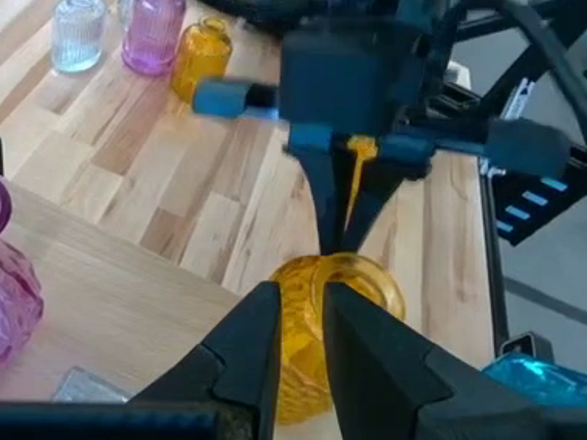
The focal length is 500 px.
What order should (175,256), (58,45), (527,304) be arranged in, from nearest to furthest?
(175,256) < (58,45) < (527,304)

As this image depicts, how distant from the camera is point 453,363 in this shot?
70 mm

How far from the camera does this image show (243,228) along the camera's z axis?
0.54m

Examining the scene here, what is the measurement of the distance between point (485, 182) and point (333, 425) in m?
0.57

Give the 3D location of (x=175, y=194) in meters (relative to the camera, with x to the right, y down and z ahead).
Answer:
(-0.126, -0.027, 0.527)

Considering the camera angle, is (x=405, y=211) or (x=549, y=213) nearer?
(x=405, y=211)

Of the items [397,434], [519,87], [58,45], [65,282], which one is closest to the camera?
[397,434]

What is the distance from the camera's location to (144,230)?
1.598 ft

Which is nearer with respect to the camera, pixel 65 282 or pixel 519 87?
pixel 65 282

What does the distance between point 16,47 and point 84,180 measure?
20.4 cm

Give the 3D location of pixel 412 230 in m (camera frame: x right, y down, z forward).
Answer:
(0.148, 0.013, 0.640)

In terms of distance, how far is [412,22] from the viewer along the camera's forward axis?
0.734 ft

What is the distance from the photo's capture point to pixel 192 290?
1.004ft

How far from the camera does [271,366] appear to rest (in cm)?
7.3

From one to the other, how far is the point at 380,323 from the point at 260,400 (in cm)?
3.0

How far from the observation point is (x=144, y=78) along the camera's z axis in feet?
2.00

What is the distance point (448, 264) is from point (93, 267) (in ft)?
1.51

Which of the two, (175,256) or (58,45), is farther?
(58,45)

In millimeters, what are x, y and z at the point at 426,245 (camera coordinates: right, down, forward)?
(164, 32, 633)

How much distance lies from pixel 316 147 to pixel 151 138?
0.36 metres

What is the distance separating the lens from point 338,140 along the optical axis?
256 millimetres

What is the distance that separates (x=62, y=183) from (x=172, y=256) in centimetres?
13.1

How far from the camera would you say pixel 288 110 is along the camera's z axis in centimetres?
21.0
